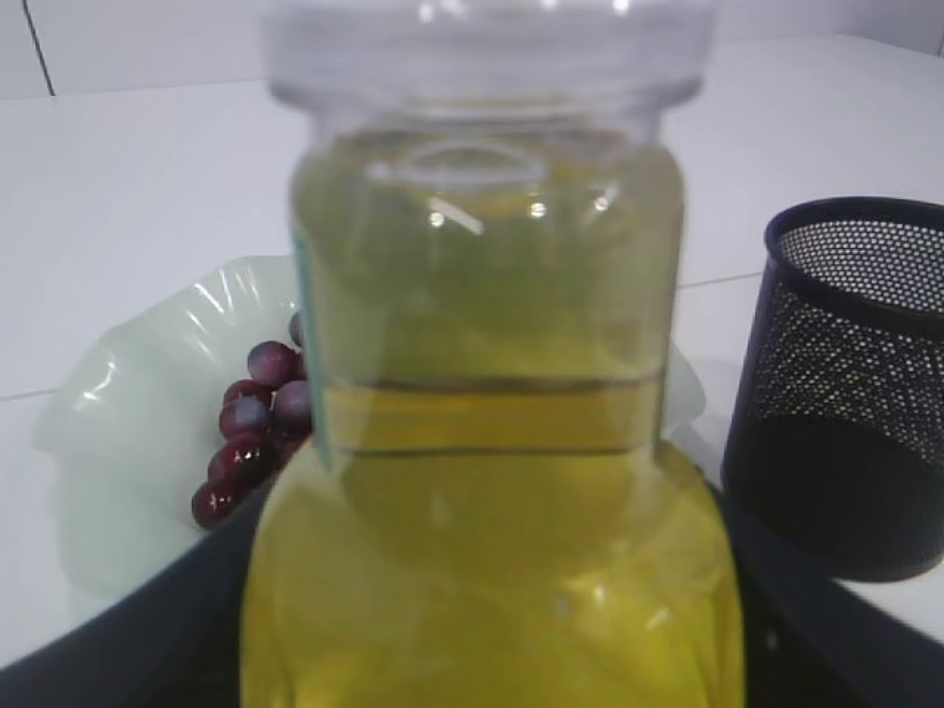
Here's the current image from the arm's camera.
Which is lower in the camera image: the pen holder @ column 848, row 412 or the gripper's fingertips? The gripper's fingertips are lower in the camera image.
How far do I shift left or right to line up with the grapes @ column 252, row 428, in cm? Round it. Roughly 8 cm left for the grapes @ column 252, row 428.
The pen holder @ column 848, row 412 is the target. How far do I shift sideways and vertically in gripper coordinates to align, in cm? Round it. The alignment correction needed for the pen holder @ column 848, row 412 in the gripper's frame is 11 cm right and 3 cm down.
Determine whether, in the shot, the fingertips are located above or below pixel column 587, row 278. In the shot, the fingertips are below pixel column 587, row 278.
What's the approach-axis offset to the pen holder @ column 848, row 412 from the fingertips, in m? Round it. 0.09 m along the approach axis.
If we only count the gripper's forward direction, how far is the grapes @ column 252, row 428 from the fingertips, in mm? Close to 134 mm.
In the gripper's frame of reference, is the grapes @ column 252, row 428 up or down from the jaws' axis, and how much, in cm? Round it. The gripper's vertical error to the grapes @ column 252, row 428, expressed in its own frame, is 6 cm down.
